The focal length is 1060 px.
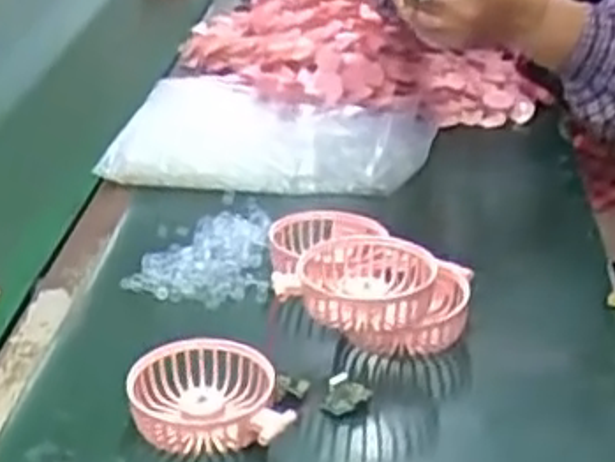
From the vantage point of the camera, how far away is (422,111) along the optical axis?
1.089 m

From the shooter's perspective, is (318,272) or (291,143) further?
(291,143)

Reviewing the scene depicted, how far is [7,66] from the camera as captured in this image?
60.39 inches

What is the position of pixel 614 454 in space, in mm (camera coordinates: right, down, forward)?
(175, 129, 621)

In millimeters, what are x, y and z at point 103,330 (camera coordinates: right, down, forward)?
(-147, 72, 745)

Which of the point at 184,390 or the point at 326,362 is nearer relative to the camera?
the point at 184,390

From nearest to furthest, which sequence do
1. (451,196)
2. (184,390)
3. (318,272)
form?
1. (184,390)
2. (318,272)
3. (451,196)

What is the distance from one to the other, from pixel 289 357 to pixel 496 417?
171mm

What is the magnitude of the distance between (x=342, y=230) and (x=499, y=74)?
365 mm

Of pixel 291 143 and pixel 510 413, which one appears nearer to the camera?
pixel 510 413

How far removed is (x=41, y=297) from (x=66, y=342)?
80mm

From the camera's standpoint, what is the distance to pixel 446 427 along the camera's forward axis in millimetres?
668

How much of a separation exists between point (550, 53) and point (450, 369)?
39.6cm

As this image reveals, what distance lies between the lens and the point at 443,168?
0.961 metres

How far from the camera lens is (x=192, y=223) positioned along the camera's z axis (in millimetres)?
881

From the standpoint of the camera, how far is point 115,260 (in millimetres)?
805

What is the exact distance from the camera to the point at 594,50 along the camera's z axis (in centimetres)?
96.7

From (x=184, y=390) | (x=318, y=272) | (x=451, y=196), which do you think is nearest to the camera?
(x=184, y=390)

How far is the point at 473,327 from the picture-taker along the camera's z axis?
2.419 ft

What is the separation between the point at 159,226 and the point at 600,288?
0.346 meters

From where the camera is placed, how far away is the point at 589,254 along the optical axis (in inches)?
32.88

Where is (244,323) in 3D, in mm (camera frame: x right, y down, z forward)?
(-48, 69, 778)
